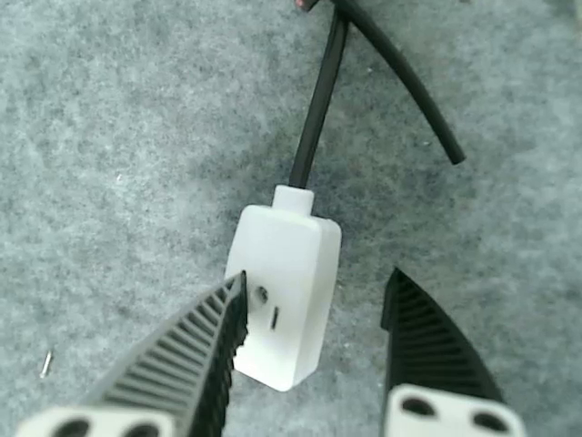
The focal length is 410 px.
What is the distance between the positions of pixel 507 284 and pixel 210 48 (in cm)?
11.0

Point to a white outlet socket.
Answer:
(283,300)

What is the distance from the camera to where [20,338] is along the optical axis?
0.442 ft

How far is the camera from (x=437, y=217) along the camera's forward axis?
120 mm

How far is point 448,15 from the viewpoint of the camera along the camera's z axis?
0.354ft

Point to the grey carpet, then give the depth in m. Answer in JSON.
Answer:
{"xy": [109, 136], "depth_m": 0.121}

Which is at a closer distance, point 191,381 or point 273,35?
point 191,381

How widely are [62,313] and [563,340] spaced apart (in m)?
0.155

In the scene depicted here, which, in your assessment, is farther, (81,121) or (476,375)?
(81,121)

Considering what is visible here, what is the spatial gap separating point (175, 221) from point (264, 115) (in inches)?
1.63

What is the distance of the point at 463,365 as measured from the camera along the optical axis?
0.085 metres

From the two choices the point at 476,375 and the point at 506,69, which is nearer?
the point at 476,375

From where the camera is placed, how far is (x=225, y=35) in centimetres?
11.3

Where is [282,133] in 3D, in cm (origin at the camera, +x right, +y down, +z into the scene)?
(0.0, -2.3, 11.9)

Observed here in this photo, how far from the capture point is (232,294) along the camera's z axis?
105mm

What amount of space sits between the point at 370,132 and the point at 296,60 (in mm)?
28

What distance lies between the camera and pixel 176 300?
128mm

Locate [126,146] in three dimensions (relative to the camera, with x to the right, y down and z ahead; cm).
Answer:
(-4.5, -2.0, 12.1)

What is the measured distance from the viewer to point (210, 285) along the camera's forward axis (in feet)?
0.417
